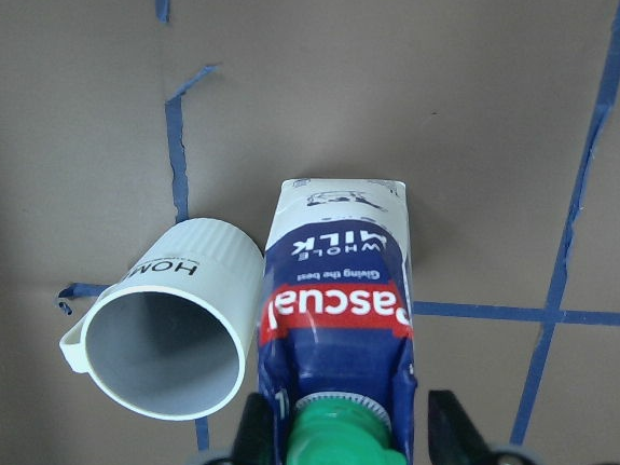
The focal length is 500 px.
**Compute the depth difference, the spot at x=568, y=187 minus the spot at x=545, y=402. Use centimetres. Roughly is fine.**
-6 cm.

